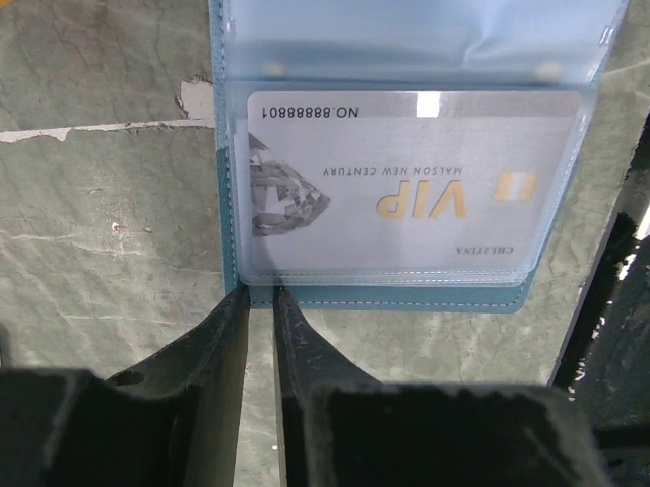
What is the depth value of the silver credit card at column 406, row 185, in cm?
12.3 centimetres
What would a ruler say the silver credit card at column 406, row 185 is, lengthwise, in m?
0.093 metres
